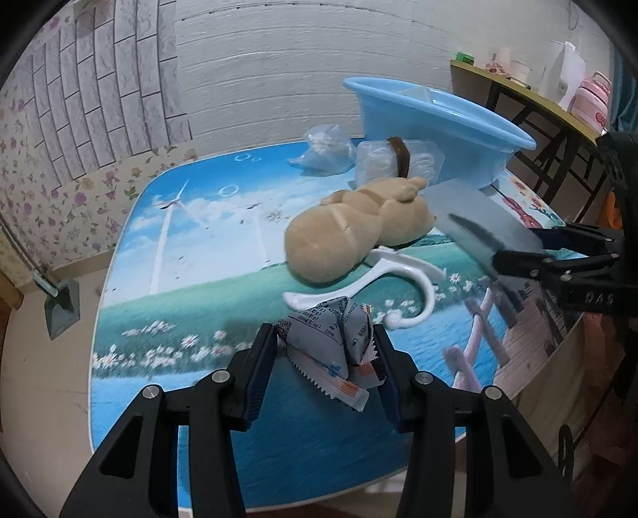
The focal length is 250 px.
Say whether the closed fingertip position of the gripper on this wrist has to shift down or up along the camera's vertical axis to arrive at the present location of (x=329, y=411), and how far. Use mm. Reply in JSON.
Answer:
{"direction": "down", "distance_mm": 37}

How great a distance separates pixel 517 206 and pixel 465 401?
316 millimetres

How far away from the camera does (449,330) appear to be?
13.6 centimetres

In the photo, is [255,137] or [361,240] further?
[255,137]

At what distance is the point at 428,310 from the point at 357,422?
79 millimetres

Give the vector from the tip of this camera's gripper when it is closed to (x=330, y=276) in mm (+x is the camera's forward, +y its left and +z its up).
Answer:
(10, -6, 29)

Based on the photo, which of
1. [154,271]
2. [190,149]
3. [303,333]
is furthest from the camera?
[190,149]

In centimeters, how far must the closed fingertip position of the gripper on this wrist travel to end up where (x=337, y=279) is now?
3.9

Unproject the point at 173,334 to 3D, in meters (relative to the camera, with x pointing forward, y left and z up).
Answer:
(0.129, 0.092, -0.042)

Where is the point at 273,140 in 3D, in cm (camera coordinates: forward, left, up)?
(70.4, 15.1, 40.5)

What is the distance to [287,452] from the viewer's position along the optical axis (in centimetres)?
9.2

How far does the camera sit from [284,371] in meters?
0.119

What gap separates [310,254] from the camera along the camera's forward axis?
5.28 inches

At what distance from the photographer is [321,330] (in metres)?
0.102

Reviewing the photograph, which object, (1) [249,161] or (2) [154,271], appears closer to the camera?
(2) [154,271]

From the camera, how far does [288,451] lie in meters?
0.092

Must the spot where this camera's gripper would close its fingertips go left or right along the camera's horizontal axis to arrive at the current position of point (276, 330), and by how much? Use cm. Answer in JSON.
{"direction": "left", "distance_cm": 2.2}

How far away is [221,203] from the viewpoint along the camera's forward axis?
0.215m

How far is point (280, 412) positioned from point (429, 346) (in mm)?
91

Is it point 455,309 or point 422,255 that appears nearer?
point 455,309

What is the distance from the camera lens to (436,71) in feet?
1.935

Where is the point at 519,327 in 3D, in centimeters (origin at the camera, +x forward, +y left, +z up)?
(13.4, -14.8, -4.5)

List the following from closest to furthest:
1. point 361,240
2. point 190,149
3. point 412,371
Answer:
point 412,371 < point 361,240 < point 190,149

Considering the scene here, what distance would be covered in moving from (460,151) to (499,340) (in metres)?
0.174

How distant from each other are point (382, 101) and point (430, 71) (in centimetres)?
74.5

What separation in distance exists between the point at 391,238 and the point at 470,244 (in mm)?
79

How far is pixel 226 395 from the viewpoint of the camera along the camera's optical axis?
0.225ft
